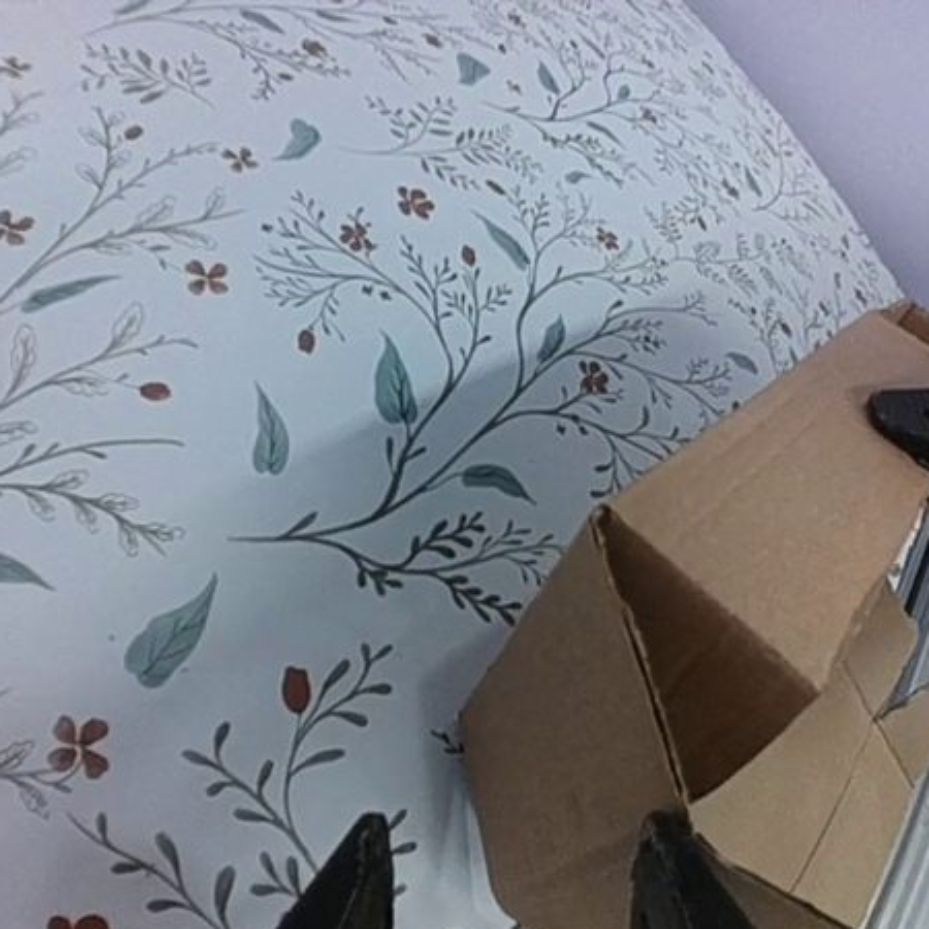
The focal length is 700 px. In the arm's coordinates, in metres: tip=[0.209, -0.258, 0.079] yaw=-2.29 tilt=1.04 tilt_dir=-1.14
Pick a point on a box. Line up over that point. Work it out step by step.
Box: at (707, 659)
Spot straight below the gripper: (327, 830)
Gap right in the image ≈ 0.031 m
Gap up in the image ≈ 0.030 m
Image right, in the arm's axes = (cos(yaw), sin(yaw)) = (cos(-2.29), sin(-2.29)) = (-0.659, -0.752)
Image up, in the arm's axes = (-sin(yaw), cos(yaw)) = (0.752, -0.659)
Move = gap right × image right + gap up × image up = 0.031 × (-0.659, -0.752) + 0.030 × (0.752, -0.659) = (0.002, -0.043) m
Target = tip + move = (0.209, -0.258) + (0.002, -0.043) = (0.211, -0.301) m
Length of the move = √(0.002² + (-0.043)²) = 0.043 m
Lined up to begin with (within 0.02 m)? 0.043 ≥ 0.02, so no
